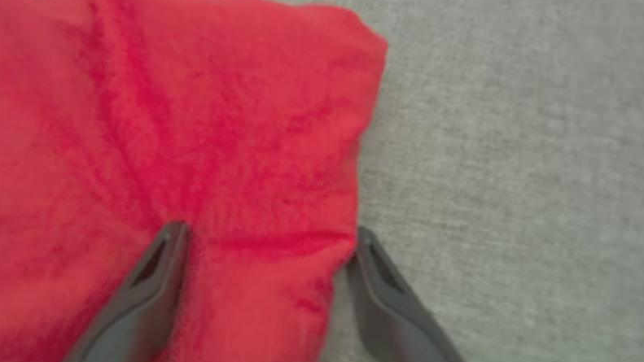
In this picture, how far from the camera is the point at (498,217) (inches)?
~4.0 inches.
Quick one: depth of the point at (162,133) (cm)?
~10.2 centimeters.
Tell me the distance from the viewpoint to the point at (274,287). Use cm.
~8.5 centimeters.
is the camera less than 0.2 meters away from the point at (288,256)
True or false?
True.
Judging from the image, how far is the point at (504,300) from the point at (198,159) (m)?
~0.079 meters.
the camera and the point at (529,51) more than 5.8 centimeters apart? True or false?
True.
